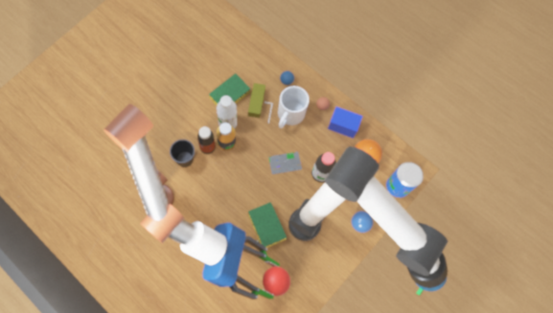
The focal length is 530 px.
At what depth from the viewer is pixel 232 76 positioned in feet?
5.128

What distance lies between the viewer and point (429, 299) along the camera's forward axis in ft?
7.249

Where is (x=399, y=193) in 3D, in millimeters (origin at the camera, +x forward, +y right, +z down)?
(1466, 327, 100)

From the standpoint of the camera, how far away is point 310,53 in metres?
2.534

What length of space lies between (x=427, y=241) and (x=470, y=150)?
155.7 centimetres

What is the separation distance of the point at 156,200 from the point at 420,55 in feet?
6.389

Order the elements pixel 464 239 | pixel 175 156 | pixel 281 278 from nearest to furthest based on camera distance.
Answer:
1. pixel 281 278
2. pixel 175 156
3. pixel 464 239

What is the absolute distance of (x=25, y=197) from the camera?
143.8 centimetres

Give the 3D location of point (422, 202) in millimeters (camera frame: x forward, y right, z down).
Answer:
(2334, 616, 194)

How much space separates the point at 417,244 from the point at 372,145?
527mm

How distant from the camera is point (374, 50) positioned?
255.8cm

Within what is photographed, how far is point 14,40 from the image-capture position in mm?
2469

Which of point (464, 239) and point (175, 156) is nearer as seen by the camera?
point (175, 156)

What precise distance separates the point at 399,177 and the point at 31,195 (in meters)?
1.000

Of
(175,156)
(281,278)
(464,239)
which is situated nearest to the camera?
(281,278)

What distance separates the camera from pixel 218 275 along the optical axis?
1.011 metres

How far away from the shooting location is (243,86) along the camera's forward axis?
5.099ft

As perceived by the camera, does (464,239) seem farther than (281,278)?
Yes

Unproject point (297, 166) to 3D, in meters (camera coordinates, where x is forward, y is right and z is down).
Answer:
(1.514, 0.059, 0.027)

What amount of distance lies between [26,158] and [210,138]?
54.4 centimetres

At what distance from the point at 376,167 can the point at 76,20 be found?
2083mm

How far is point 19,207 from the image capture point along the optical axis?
1.429 meters
